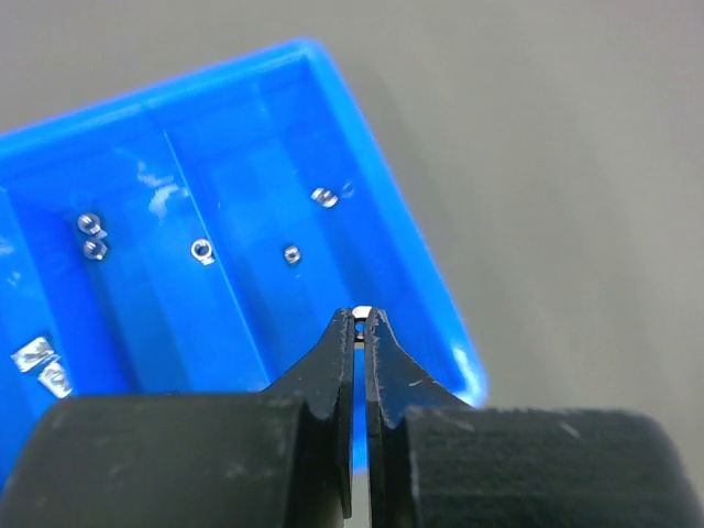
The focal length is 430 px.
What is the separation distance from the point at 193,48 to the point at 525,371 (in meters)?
0.319

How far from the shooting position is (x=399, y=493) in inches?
1.93

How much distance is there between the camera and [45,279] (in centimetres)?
21.3

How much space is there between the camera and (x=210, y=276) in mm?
267

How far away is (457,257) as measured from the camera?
0.290 metres

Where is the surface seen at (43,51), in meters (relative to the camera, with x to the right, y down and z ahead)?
(-0.216, -0.147, 0.292)

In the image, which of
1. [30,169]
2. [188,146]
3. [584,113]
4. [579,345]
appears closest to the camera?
[30,169]

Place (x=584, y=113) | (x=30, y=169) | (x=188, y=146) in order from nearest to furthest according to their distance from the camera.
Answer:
(x=30, y=169) < (x=188, y=146) < (x=584, y=113)

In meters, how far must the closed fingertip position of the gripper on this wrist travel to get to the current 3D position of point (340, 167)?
0.123

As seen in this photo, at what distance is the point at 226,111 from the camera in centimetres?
23.1

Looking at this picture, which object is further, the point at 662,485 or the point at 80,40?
the point at 80,40

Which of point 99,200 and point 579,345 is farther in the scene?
point 579,345

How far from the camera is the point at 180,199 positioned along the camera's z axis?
0.898 feet

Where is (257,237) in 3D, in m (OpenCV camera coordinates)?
(-0.064, -0.018, 0.275)

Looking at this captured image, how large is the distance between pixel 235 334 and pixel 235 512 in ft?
0.800

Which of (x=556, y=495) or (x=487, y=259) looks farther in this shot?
(x=487, y=259)

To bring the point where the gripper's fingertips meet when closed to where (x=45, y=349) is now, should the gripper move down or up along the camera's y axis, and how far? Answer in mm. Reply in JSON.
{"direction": "down", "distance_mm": 30}

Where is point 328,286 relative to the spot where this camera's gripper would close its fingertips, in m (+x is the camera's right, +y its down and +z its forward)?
(-0.019, -0.005, 0.123)

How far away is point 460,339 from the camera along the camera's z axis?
19.5 cm

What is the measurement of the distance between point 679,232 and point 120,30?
42.8 cm

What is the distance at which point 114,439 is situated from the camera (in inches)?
1.27

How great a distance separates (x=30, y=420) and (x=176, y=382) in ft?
0.267

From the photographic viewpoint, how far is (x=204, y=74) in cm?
20.9

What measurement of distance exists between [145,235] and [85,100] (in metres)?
0.108

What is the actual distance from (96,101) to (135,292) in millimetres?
137

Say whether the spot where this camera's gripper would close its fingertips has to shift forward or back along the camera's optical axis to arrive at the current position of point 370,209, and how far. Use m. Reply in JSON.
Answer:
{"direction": "forward", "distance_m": 0.071}

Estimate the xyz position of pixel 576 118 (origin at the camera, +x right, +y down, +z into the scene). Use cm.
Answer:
(16.6, -11.1, 32.1)
